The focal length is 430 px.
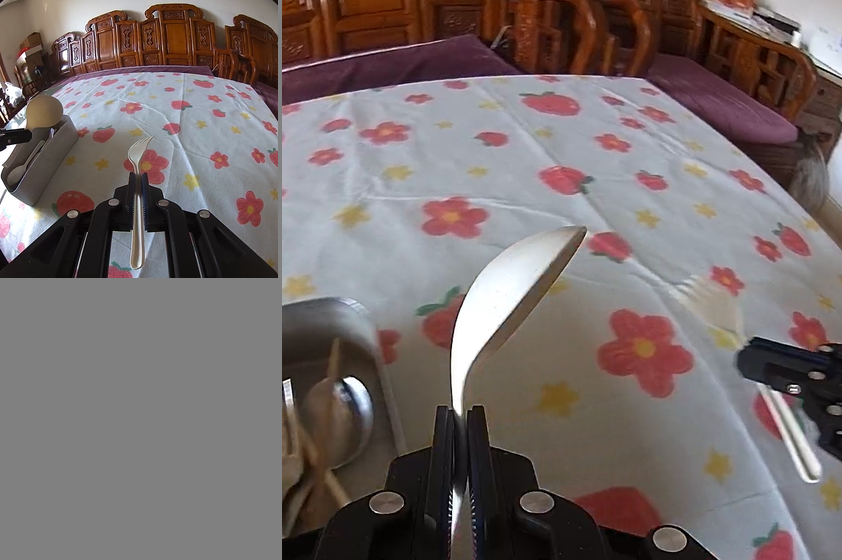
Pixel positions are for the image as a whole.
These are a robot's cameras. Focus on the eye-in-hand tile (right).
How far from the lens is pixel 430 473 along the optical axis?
82mm

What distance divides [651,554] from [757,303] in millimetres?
326

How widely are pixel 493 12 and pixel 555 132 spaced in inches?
31.65

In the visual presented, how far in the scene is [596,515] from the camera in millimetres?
202

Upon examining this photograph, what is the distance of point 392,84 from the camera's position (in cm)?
77.8

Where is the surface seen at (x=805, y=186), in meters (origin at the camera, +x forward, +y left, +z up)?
(1.556, -1.050, 0.400)

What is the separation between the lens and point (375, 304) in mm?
263

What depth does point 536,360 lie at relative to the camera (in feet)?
0.856

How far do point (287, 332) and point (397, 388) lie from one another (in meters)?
0.072

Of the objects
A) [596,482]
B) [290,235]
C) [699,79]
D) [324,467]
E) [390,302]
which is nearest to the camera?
[324,467]

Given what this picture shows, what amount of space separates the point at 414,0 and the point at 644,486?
1.215 meters

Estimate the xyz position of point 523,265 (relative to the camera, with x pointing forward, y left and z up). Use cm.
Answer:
(12.0, 1.1, 0.4)

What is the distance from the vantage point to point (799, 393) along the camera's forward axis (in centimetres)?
18.3

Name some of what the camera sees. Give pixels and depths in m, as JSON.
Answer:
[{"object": "ladle", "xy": [517, 286], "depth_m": 0.117}]

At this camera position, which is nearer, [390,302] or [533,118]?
[390,302]

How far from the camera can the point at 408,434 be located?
0.209 meters

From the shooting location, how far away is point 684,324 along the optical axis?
1.013 ft
